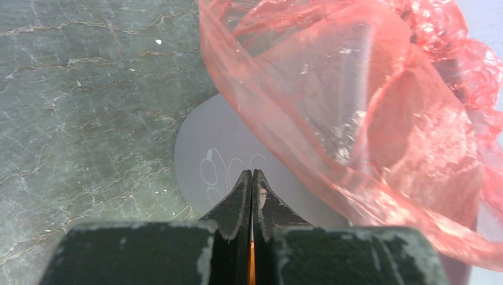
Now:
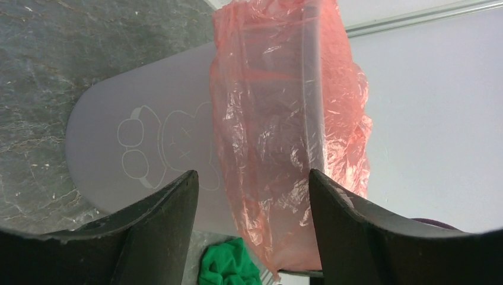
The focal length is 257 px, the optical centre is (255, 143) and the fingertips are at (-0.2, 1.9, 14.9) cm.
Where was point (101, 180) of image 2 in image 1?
[200, 205]
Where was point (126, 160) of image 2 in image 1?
[210, 194]
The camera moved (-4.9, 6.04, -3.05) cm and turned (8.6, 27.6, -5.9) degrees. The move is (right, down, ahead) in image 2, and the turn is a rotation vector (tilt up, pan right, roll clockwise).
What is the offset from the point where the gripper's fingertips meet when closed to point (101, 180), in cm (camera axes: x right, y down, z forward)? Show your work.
Same point in image 1: (200, 205)
Lens distortion: small
With the camera's turn undone = (200, 205) rotated by (-8.6, -27.6, 5.9) degrees = (21, 257)
Disparity in x = 21 − 101 = -80 px
Pixels from centre = 21 − 255 = -234 px
Depth = (focal length × move right − pixels from centre × move ahead) ÷ disparity = (257 × (-4.9) − (-234) × (-3.05)) ÷ (-80) = (-1259.3 − 713.7) ÷ (-80) = -1973 ÷ (-80) = 24.7 cm
Right of the camera ≈ -15.0 cm
Down from the camera ≈ 3.6 cm
Offset = (right, down, depth) − fingertips = (-15.0, 3.6, 24.7) − (-0.2, 1.9, 14.9) = (-14.8, 1.7, 9.8) cm
Between the fingers? no
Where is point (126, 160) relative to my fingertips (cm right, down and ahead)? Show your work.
Same point in image 1: (210, 194)
Lens distortion: small
With the camera's turn undone = (210, 194) rotated by (-8.6, -27.6, 5.9) degrees = (41, 241)
Disparity in x = 41 − 126 = -85 px
Pixels from centre = 41 − 255 = -214 px
Depth = (focal length × move right − pixels from centre × move ahead) ÷ disparity = (257 × (-4.9) − (-214) × (-3.05)) ÷ (-85) = (-1259.3 − 652.7) ÷ (-85) = -1912 ÷ (-85) = 22.5 cm
Right of the camera = (x − centre x) × depth ÷ focal length = (126 − 255) × 22.5 ÷ 257 = -11.3 cm
Down from the camera = (y − centre y) × depth ÷ focal length = (160 − 143) × 22.5 ÷ 257 = 1.5 cm
Offset = (right, down, depth) − fingertips = (-11.3, 1.5, 22.5) − (-0.2, 1.9, 14.9) = (-11.1, -0.4, 7.6) cm
Between the fingers? no
